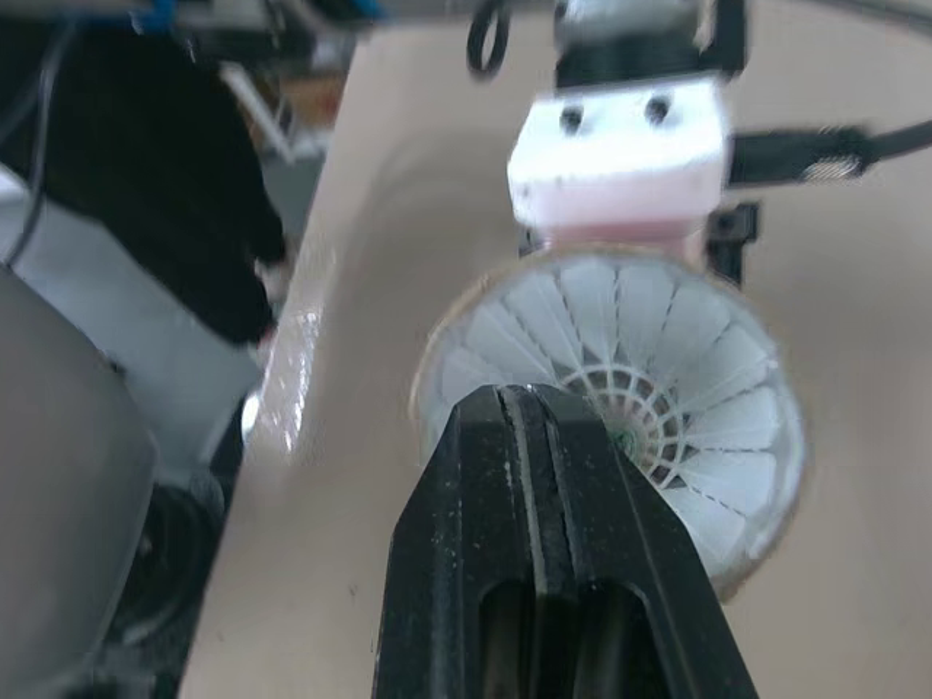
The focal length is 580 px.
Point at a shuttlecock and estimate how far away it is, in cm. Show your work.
Location: (686, 366)
Edges: (444, 317), (801, 471)
Apparent size = √((801 - 444)² + (471 - 317)²) = 389 px
Real size ≈ 7.2 cm
Depth = focal length · real size / apparent size = 580 · 7.2 / 389 = 10.7 cm
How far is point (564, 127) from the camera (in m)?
0.14
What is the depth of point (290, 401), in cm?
29.6
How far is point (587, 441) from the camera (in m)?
0.07
